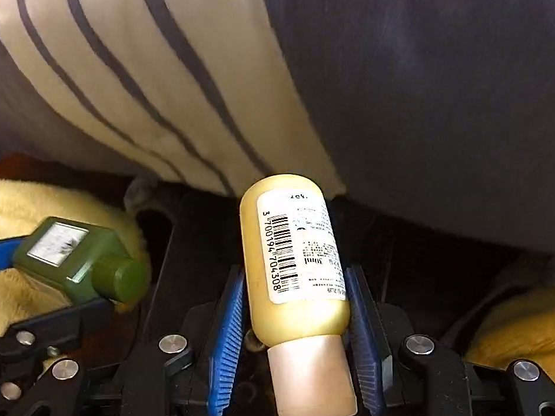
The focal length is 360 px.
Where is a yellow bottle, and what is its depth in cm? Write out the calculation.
Position in the image: (298, 296)
Opposite edges: (251, 308), (345, 290)
Size in pixels = √((345 − 251)² + (308 − 290)²) = 96 px
Real size ≈ 2.8 cm
Depth = focal length × real size ÷ size in pixels = 360 × 2.8 ÷ 96 = 10.5 cm
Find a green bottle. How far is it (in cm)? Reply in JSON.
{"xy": [79, 259], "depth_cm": 14.0}
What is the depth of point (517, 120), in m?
0.12
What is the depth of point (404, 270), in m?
0.45
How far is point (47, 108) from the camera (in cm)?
22.5
